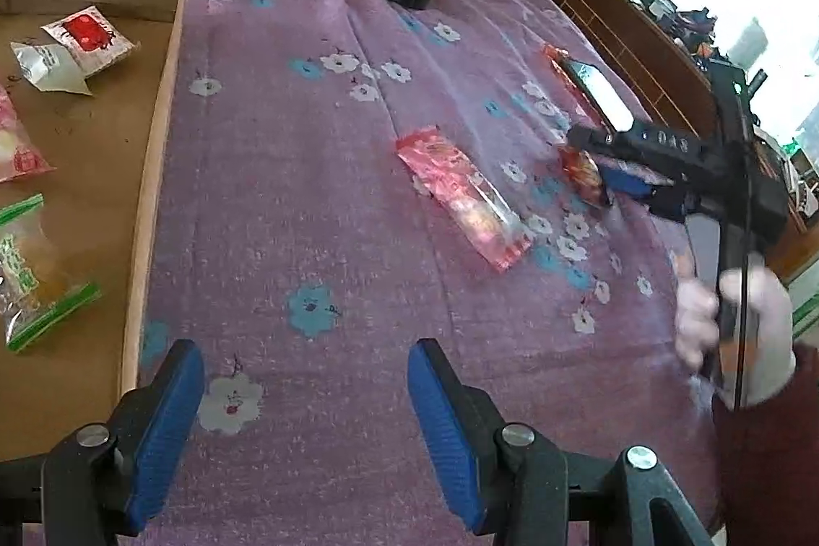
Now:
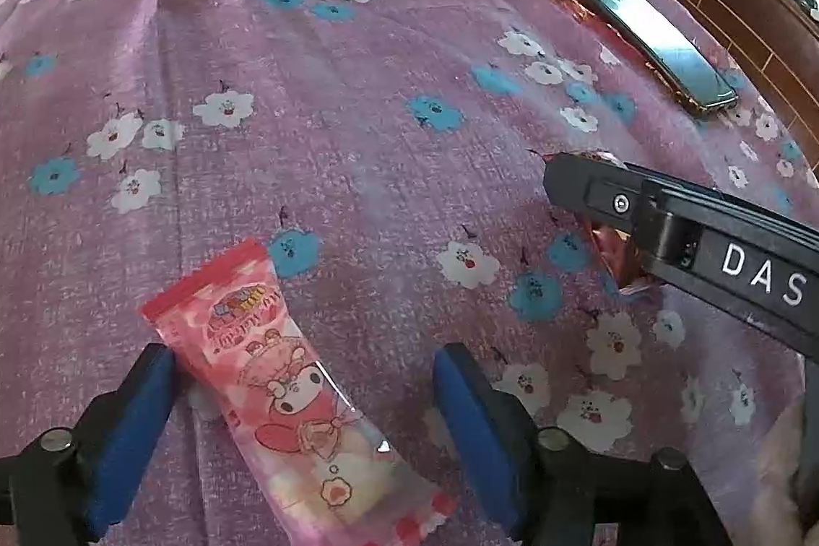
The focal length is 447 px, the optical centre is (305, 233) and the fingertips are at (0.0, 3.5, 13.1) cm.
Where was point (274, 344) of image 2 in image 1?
[462, 162]
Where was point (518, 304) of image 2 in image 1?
[535, 194]
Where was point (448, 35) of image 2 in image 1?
[497, 73]
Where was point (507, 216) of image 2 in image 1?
[528, 161]
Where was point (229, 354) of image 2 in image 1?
[443, 163]
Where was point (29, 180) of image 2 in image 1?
[288, 65]
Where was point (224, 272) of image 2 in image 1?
[424, 137]
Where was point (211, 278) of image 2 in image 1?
[419, 137]
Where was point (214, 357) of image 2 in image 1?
[437, 163]
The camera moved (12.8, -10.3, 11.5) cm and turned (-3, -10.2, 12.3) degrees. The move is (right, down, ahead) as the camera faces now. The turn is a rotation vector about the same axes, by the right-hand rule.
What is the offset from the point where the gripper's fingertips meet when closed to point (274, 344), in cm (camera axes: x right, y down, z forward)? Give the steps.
In image 1: (462, 162)
Lens distortion: small
Without the rotation = (462, 162) rotated by (3, 10.2, -12.3) degrees = (536, 87)
Shift in x = 536 - 274 = 262 px
Pixels from centre = 536 - 305 = 231 px
Depth = (focal length * move right - pixels from centre * move ahead) / shift = (447 * 12.8 - 231 * 11.5) / 262 = (5721.6 - 2656.5) / 262 = 3065.1 / 262 = 11.7 cm
Right of the camera = (x - centre x) * depth / focal length = (274 - 305) * 11.7 / 447 = -0.8 cm
Down from the camera = (y - centre y) * depth / focal length = (344 - 233) * 11.7 / 447 = 2.9 cm
From the fingertips = (right, down, depth) - fingertips = (-0.8, 2.9, 11.7) - (0.0, 3.5, 13.1) = (-0.8, -0.6, -1.4) cm
Would the fingertips close on that exact spot? yes
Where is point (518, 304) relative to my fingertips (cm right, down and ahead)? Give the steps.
In image 1: (535, 194)
Lens distortion: too large to triangulate
Depth by eye ~ 13.3 cm
Right of the camera ~ 7.0 cm
Down from the camera ~ 2.3 cm
From the fingertips = (right, down, depth) - fingertips = (7.0, 2.3, 13.3) - (0.0, 3.5, 13.1) = (7.0, -1.2, 0.2) cm
Would the fingertips close on that exact spot? no
